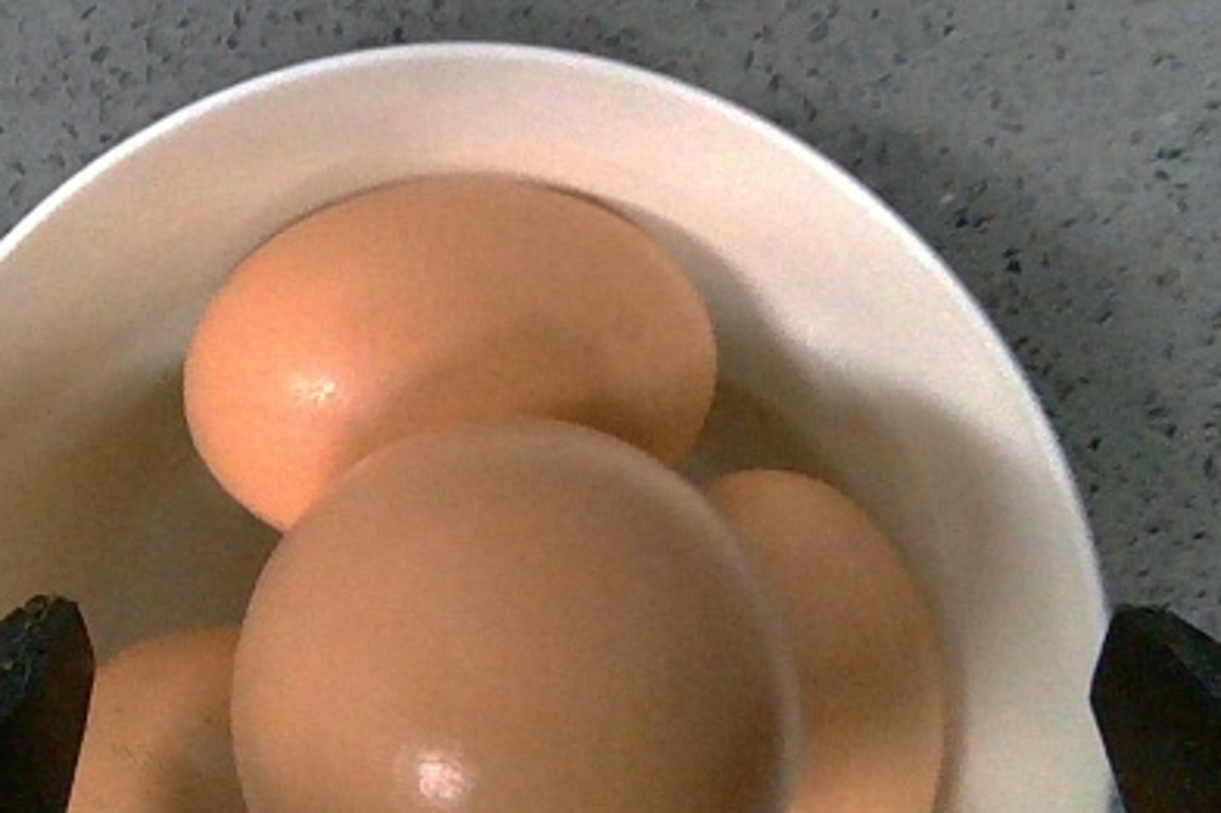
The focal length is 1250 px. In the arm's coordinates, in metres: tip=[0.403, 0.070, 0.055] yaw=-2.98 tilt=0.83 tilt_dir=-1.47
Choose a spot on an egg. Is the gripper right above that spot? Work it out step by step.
Egg: at (521, 702)
Where the gripper would land: (569, 639)
Offset right in the image ≈ -0.006 m
Offset up in the image ≈ -0.005 m
Image right, in the arm's axes = (cos(yaw), sin(yaw)) = (cos(-2.98), sin(-2.98)) = (-0.987, -0.161)
Image up, in the arm's axes = (-sin(yaw), cos(yaw)) = (0.161, -0.987)
Move = offset right · image right + offset up · image up = -0.006 · (-0.987, -0.161) + (-0.005) · (0.161, -0.987) = (0.005, 0.006) m
New position = tip + move = (0.403, 0.070) + (0.005, 0.006) = (0.408, 0.076) m
Distance to move = √(0.005² + 0.006²) = 0.008 m
Lined up (within 0.02 m)? 0.008 < 0.02, so yes
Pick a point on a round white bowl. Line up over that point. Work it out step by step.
Round white bowl: at (406, 113)
Where the gripper would land: (569, 639)
Offset right in the image ≈ -0.014 m
Offset up in the image ≈ 0.054 m
Image right, in the arm's axes = (cos(yaw), sin(yaw)) = (cos(-2.98), sin(-2.98)) = (-0.987, -0.161)
Image up, in the arm's axes = (-sin(yaw), cos(yaw)) = (0.161, -0.987)
Move = offset right · image right + offset up · image up = -0.014 · (-0.987, -0.161) + 0.054 · (0.161, -0.987) = (0.023, -0.051) m
New position = tip + move = (0.403, 0.070) + (0.023, -0.051) = (0.426, 0.019) m
Distance to move = √(0.023² + (-0.051)²) = 0.056 m
Lined up already (within 0.02 m)? 0.056 ≥ 0.02, so no
